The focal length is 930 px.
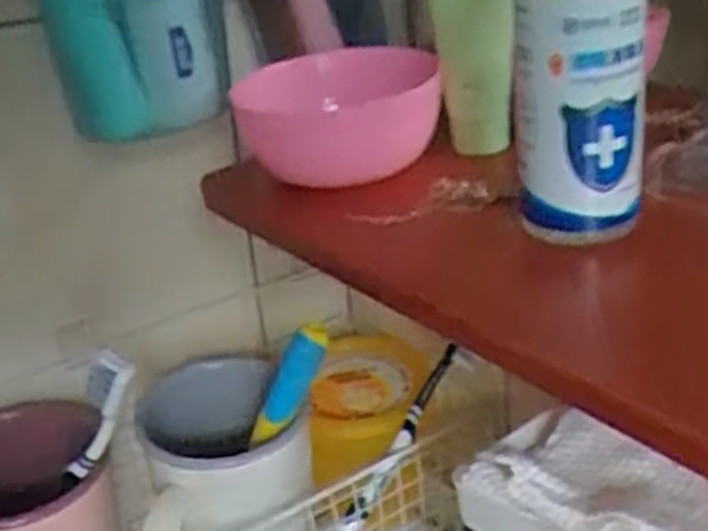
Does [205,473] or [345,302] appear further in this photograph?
[345,302]

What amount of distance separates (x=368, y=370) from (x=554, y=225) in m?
0.220

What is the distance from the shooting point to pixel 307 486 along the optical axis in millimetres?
427

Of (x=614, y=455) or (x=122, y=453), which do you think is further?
(x=122, y=453)

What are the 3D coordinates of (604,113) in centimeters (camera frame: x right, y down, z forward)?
(7.2, -4.4, 26.9)

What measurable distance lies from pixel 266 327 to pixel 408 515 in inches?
5.26

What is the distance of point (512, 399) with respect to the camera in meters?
0.456

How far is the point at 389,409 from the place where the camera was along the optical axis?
46.0 cm

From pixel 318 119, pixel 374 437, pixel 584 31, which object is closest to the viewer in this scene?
pixel 584 31

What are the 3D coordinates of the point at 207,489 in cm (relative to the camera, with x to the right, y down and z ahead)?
(-6.5, 10.0, 41.3)

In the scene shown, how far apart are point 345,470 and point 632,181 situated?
0.213m

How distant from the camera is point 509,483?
13.79 inches

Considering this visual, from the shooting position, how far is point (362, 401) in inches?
18.59

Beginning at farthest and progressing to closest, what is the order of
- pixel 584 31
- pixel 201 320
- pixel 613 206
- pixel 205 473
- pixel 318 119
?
pixel 201 320 > pixel 205 473 > pixel 318 119 > pixel 613 206 > pixel 584 31

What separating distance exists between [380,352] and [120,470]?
15.4 cm

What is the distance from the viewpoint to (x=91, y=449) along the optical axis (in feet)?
1.261

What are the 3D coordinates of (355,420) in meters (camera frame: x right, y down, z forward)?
(0.001, 0.077, 0.462)

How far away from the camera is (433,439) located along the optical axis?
45.4 cm

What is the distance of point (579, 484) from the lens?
35.4 centimetres

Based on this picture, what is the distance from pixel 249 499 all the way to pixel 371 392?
89 millimetres

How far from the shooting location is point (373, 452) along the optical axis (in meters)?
0.444

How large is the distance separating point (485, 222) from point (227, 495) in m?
0.187

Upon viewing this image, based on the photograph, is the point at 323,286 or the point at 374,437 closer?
the point at 374,437
